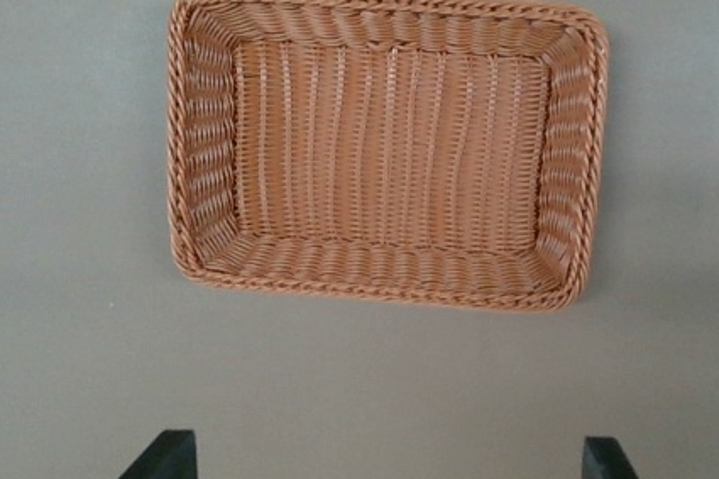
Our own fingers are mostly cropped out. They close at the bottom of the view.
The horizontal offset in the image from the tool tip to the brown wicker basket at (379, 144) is thirty-six millimetres to the left.
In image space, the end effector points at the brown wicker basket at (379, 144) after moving up.
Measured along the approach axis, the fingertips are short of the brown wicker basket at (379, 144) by four hundred twenty-seven millimetres.
